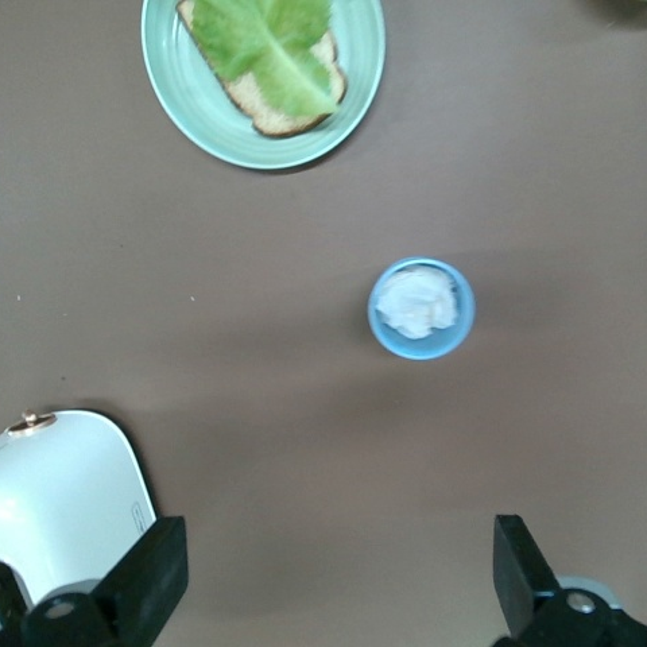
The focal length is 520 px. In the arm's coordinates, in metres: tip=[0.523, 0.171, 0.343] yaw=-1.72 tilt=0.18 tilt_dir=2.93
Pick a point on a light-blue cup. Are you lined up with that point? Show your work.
Light-blue cup: at (441, 343)
Where the gripper would land: (368, 297)
Error right in the image: about 0.061 m
Error up in the image: about -0.020 m
Image right, in the arm's axes = (cos(yaw), sin(yaw)) = (cos(-1.72), sin(-1.72)) = (-0.149, -0.989)
Image up, in the arm's axes = (-sin(yaw), cos(yaw)) = (0.989, -0.149)
Move = error right * image right + error up * image up = 0.061 * (-0.149, -0.989) + (-0.020) * (0.989, -0.149) = (-0.029, -0.057) m
Goal = tip + move = (0.523, 0.171) + (-0.029, -0.057) = (0.494, 0.114) m
Distance to move = sqrt((-0.029)^2 + (-0.057)^2) = 0.064 m
Lined up (within 0.02 m)? 0.064 >= 0.02, so no
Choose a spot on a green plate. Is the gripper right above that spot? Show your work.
Green plate: at (189, 90)
Where the gripper would land: (368, 297)
Error right in the image: about -0.152 m
Error up in the image: about 0.186 m
Image right, in the arm's axes = (cos(yaw), sin(yaw)) = (cos(-1.72), sin(-1.72)) = (-0.149, -0.989)
Image up, in the arm's axes = (-sin(yaw), cos(yaw)) = (0.989, -0.149)
Move = error right * image right + error up * image up = -0.152 * (-0.149, -0.989) + 0.186 * (0.989, -0.149) = (0.207, 0.123) m
Goal = tip + move = (0.523, 0.171) + (0.207, 0.123) = (0.730, 0.294) m
Distance to move = sqrt(0.207^2 + 0.123^2) = 0.241 m
Lined up (within 0.02 m)? 0.241 >= 0.02, so no
